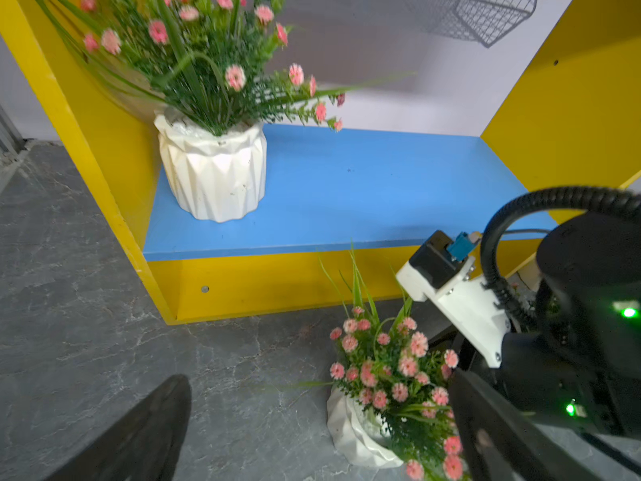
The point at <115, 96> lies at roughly 7.2 inches from the camera.
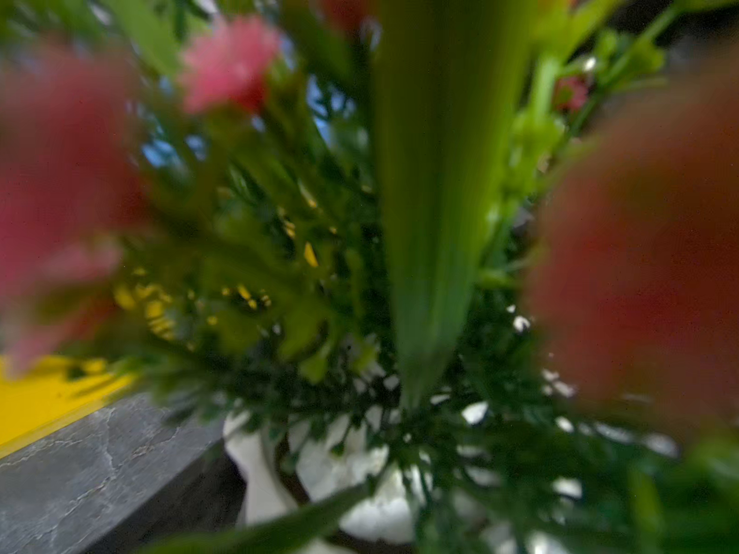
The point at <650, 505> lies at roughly 1.8 inches from the camera.
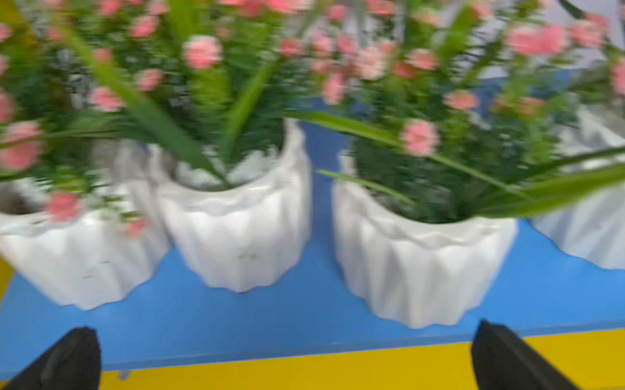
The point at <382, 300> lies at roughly 8.7 inches from the camera.
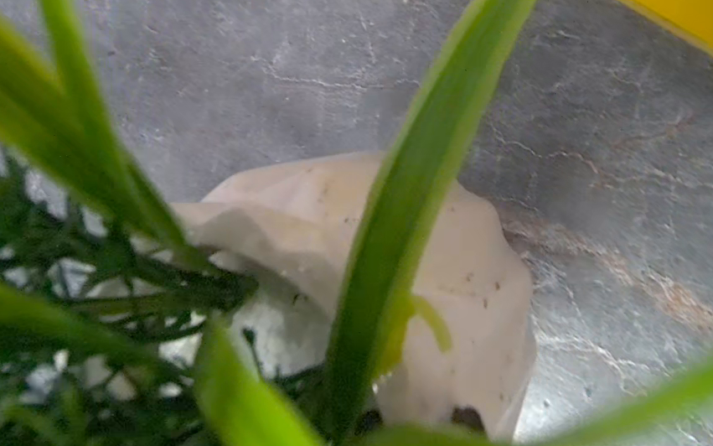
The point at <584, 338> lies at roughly 8.4 inches from the camera.
